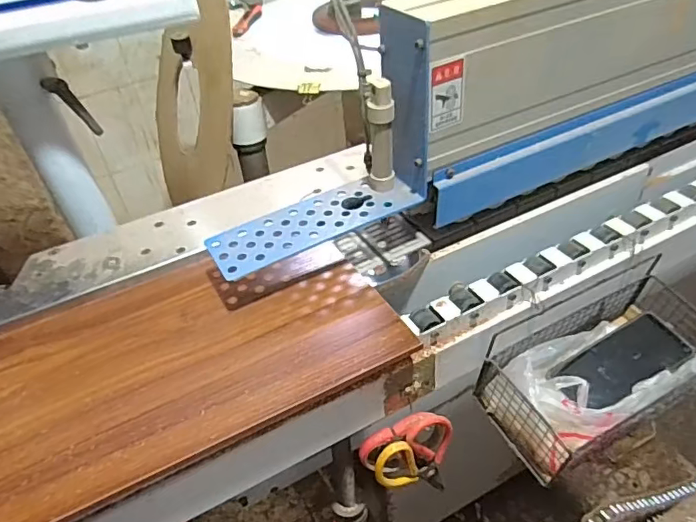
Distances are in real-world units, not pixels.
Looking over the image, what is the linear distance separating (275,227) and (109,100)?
175.1 cm

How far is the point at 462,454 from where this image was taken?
43.43 inches

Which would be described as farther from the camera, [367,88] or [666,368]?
[666,368]

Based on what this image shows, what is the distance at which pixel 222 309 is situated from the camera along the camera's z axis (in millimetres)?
551

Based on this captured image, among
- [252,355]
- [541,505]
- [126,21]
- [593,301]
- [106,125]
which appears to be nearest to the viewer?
[252,355]

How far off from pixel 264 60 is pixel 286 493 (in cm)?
104.9

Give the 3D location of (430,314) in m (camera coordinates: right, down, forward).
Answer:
(0.084, 0.055, 0.538)

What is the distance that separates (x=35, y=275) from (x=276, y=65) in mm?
715

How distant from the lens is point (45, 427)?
0.453 metres

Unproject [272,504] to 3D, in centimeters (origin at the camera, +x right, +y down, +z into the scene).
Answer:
(-19.6, 63.2, 133.2)

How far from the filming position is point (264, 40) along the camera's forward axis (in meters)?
1.219

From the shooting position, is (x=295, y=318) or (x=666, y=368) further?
(x=666, y=368)

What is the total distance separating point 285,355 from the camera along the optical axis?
19.50 inches

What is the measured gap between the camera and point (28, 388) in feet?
1.610

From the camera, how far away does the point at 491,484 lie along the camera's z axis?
115.1cm

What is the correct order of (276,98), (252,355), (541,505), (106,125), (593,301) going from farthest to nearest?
(106,125) → (541,505) → (276,98) → (593,301) → (252,355)

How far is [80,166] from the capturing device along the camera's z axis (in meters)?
0.708

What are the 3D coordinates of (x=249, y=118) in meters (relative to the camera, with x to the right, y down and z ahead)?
(-0.195, -0.278, 1.076)

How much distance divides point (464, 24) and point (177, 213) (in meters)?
0.393

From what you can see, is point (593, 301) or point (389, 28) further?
point (593, 301)

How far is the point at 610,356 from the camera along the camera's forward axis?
2.136 ft

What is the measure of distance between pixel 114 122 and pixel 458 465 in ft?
5.789

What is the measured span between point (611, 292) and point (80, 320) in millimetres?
606
